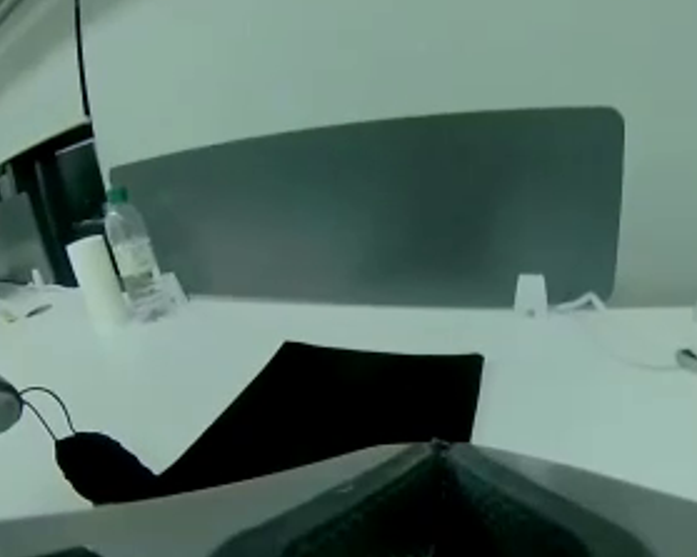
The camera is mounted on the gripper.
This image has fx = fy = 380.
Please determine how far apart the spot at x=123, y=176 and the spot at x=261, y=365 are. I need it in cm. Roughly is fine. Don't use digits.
forty-four centimetres
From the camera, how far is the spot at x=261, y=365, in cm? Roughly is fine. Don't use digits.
forty-seven centimetres
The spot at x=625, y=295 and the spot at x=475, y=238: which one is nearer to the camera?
the spot at x=475, y=238
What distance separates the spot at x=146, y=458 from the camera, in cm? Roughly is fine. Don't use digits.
thirty-six centimetres
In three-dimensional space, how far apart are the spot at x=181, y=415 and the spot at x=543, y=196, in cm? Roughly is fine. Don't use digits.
forty-seven centimetres
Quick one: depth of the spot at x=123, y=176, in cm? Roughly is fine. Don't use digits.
sixty-five centimetres
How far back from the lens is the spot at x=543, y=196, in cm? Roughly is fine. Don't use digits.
thirty-eight centimetres
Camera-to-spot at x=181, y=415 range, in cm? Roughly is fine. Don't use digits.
forty-one centimetres
